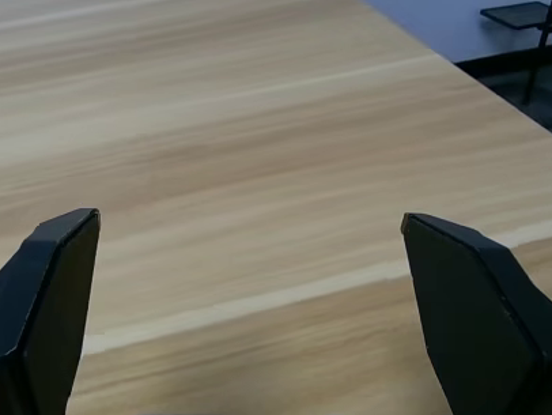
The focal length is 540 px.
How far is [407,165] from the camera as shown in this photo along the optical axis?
0.269 meters

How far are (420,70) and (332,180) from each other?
0.122m

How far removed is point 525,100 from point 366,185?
154.5 centimetres

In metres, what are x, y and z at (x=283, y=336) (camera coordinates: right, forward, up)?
(0.002, 0.191, -0.045)

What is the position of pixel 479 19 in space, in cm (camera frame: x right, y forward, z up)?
(51.8, 145.2, 48.4)

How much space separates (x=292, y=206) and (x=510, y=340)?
0.164 metres

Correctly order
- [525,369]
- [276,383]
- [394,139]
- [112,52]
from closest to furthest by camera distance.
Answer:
[525,369] → [276,383] → [394,139] → [112,52]

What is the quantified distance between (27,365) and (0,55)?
15.42 inches

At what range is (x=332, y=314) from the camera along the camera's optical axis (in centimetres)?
19.8

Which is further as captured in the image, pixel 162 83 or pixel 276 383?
pixel 162 83

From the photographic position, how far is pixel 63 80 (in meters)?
0.357

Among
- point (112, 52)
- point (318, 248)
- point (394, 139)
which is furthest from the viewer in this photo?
point (112, 52)

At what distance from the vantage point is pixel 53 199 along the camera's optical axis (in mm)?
257

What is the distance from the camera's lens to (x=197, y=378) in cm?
17.9

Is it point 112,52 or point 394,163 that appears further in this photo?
point 112,52

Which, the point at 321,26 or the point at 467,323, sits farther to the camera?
the point at 321,26

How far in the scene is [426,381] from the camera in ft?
0.588

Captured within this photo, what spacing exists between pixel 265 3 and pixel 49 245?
380 millimetres

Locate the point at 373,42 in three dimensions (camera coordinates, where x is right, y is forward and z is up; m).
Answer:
(0.065, 0.372, 0.111)

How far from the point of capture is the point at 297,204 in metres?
0.249

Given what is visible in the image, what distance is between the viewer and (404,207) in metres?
0.246

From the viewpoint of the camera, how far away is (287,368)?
0.595 ft

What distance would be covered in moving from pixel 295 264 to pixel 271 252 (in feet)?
0.043
